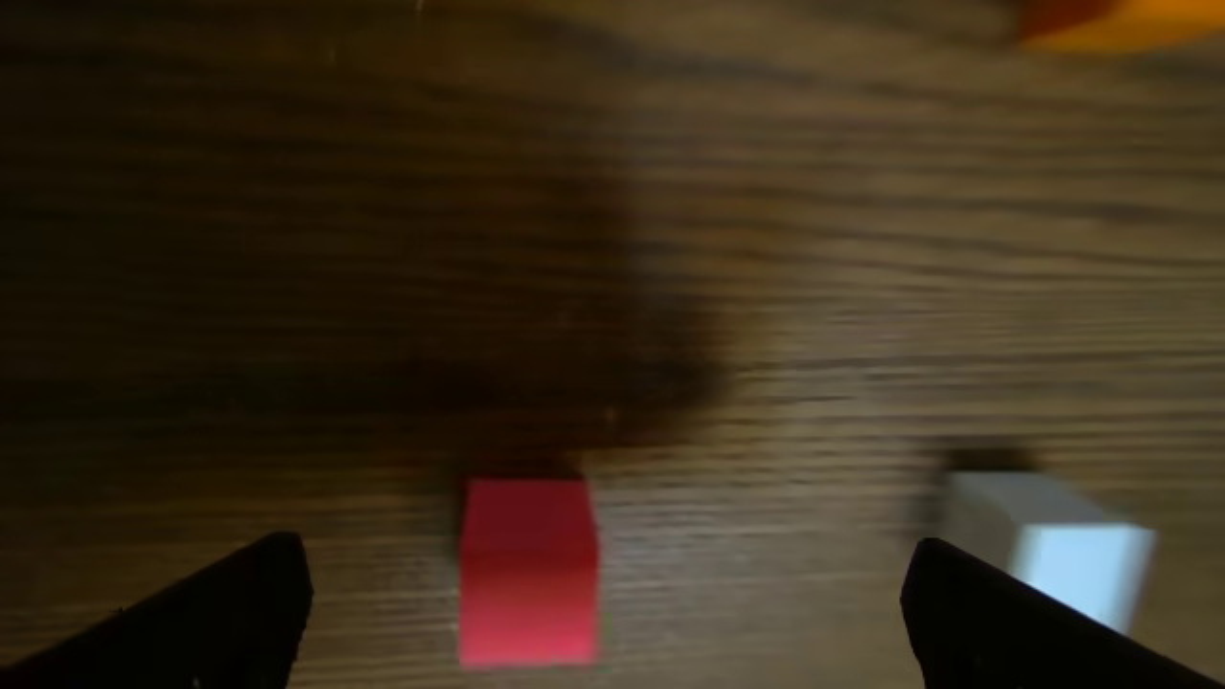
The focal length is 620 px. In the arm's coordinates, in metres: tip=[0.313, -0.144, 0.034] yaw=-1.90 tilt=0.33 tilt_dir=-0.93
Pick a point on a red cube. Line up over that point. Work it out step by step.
Red cube: pixel (527, 571)
Where the gripper would land: (584, 505)
Offset right in the picture ≈ -0.010 m
Offset up in the picture ≈ -0.007 m
Picture right, in the arm's axes = (cos(yaw), sin(yaw)) = (cos(-1.90), sin(-1.90)) = (-0.323, -0.946)
Picture up, in the arm's axes = (-sin(yaw), cos(yaw)) = (0.946, -0.323)
Move = offset right * picture right + offset up * picture up = -0.010 * (-0.323, -0.946) + (-0.007) * (0.946, -0.323) = (-0.003, 0.012) m
New position = tip + move = (0.313, -0.144) + (-0.003, 0.012) = (0.310, -0.132) m
Distance to move = sqrt((-0.003)^2 + 0.012^2) = 0.012 m
Lined up to begin with (within 0.02 m)? 0.012 < 0.02, so yes
